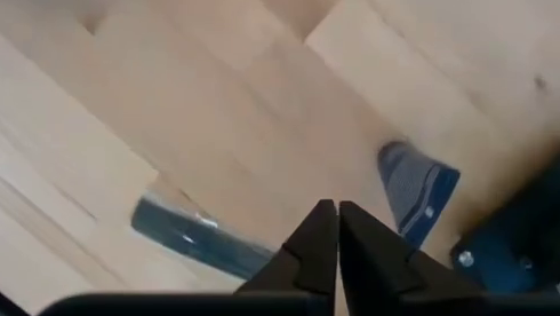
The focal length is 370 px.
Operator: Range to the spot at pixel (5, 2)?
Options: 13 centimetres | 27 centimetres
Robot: 27 centimetres
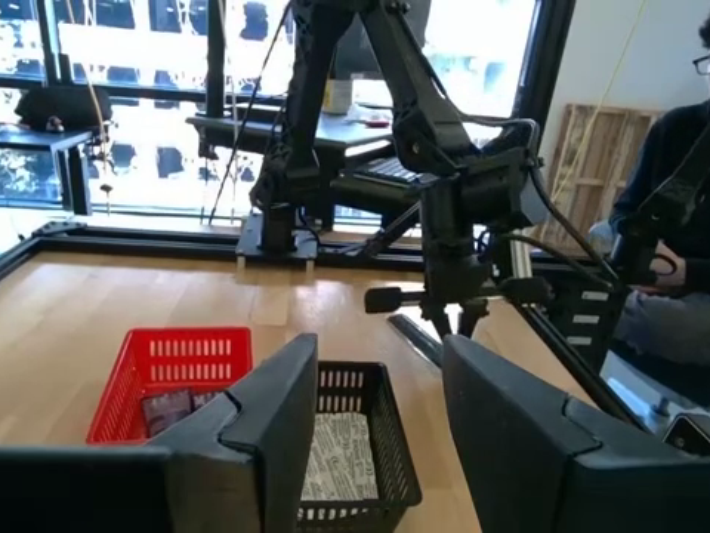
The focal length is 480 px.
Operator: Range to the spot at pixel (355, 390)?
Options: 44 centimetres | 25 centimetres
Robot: 44 centimetres
